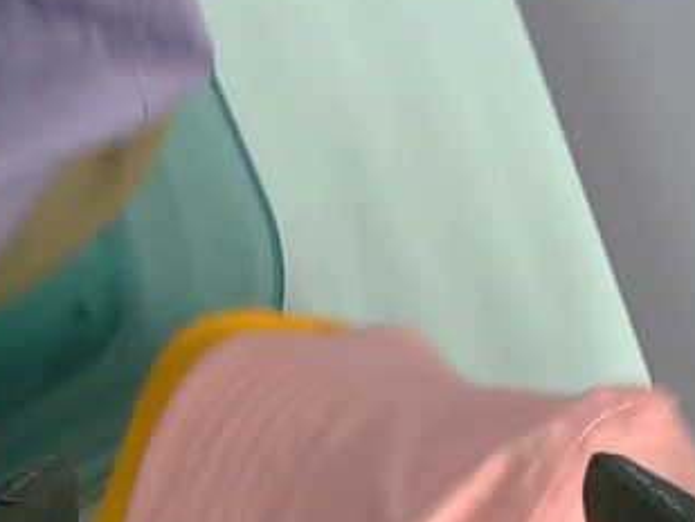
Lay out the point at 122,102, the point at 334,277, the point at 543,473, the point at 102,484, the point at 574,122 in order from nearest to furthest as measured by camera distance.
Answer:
the point at 543,473
the point at 122,102
the point at 102,484
the point at 334,277
the point at 574,122

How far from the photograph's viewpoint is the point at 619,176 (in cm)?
71.3

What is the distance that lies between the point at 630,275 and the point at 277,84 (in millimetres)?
369

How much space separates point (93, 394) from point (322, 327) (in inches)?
4.54

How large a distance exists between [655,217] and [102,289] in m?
0.467

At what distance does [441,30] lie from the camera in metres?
0.604

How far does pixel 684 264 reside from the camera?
69.1 centimetres

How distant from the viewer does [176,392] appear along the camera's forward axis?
27.4 cm

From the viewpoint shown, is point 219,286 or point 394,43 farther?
point 394,43

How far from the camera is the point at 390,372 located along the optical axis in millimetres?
281

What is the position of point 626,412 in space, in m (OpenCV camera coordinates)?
(0.078, 0.042, 0.241)

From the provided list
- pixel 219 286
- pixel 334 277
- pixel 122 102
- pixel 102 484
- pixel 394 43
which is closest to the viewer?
pixel 122 102

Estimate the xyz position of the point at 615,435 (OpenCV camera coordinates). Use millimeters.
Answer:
(73, 47, 235)

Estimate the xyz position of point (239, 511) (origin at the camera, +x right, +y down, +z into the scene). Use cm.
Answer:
(-3.1, 6.9, 23.8)

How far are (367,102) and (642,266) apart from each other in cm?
30.3

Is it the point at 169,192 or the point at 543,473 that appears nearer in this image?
the point at 543,473

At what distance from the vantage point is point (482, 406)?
24.5cm

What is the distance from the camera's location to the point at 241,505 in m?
0.238

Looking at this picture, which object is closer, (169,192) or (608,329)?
(169,192)

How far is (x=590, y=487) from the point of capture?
0.147 metres

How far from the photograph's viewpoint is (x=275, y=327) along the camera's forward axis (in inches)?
12.47

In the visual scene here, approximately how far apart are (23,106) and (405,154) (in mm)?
335

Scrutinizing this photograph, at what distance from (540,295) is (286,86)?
0.755ft
